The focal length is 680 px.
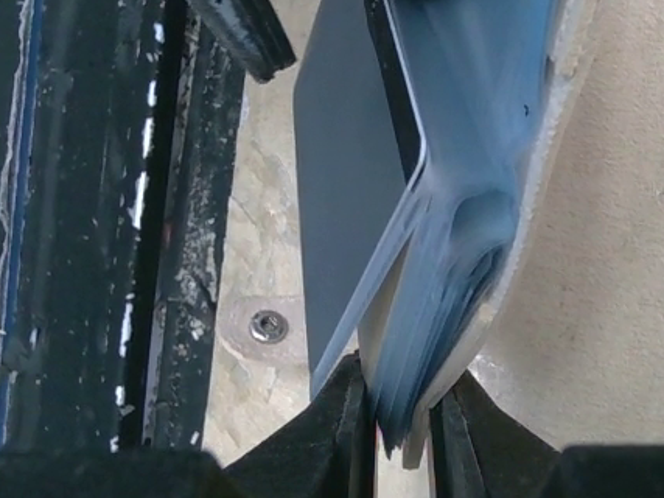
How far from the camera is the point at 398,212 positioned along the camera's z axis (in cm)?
9.9

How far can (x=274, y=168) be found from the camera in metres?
0.211

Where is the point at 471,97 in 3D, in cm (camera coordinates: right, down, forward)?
(2.0, -2.1, 9.3)

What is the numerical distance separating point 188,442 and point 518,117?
202 mm

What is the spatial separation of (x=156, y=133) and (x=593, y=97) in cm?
14.5

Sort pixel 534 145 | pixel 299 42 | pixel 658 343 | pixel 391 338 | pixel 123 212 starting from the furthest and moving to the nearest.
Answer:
pixel 123 212
pixel 299 42
pixel 658 343
pixel 391 338
pixel 534 145

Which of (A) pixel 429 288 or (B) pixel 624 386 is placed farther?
(B) pixel 624 386

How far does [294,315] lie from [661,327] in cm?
10.6

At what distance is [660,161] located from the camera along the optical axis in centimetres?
14.9

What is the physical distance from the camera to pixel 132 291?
24.4 cm

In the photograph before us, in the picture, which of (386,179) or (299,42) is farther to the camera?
(299,42)

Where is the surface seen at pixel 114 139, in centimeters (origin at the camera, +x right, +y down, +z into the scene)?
(-7.4, -3.8, 24.3)

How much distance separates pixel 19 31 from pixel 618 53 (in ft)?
0.707

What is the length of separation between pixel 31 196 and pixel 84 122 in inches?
1.49

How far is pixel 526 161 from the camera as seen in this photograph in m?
0.085

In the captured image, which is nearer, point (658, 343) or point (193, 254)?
point (658, 343)

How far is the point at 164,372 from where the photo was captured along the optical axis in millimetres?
260

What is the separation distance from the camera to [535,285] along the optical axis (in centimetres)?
16.8

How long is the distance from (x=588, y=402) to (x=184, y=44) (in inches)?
6.87

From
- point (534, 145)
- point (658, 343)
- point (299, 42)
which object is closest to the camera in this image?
point (534, 145)

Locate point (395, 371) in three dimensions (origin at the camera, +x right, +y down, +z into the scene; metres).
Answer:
(0.011, 0.020, 0.111)

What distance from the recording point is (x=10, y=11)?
0.864ft

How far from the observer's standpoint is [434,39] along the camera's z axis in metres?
0.100
